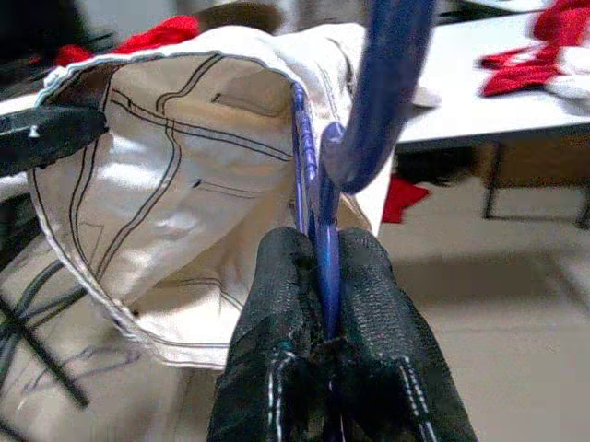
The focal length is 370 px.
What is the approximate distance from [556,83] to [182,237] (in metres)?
0.52

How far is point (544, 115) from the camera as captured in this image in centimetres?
44.0

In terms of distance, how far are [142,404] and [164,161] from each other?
922mm

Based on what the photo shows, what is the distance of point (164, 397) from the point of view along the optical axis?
93.4 cm

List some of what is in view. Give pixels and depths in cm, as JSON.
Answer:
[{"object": "hook", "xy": [370, 100], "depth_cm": 4.9}]

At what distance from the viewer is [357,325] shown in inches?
2.38

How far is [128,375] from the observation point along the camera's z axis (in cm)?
100.5

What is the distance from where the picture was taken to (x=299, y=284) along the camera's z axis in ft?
0.22

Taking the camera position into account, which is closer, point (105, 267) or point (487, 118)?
point (105, 267)

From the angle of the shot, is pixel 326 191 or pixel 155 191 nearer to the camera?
pixel 326 191

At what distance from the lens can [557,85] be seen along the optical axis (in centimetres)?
47.6

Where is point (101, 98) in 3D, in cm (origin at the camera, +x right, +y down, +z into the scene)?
(-10.8, -6.7, 20.6)

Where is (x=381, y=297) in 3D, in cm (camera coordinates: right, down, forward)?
(1.5, 1.4, 6.4)

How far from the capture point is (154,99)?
0.666ft

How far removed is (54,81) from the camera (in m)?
0.19

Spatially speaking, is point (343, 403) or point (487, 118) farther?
point (487, 118)

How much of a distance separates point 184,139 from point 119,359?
104.7cm
